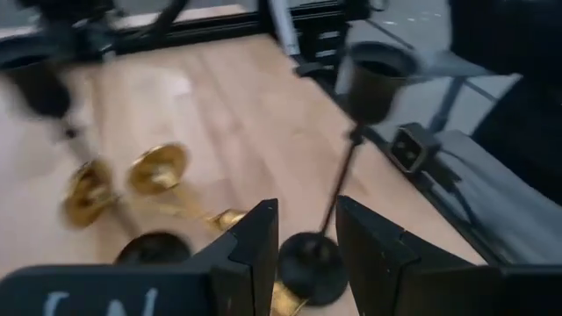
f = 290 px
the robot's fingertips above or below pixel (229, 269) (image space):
above
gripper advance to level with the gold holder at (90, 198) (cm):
12.7
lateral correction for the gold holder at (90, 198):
left
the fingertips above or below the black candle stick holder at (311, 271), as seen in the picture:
above
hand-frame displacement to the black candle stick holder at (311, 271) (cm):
right: 1.4, then down: 11.8, then forward: 10.1
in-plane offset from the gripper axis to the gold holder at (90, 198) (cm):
left: 18.2, then down: 6.2
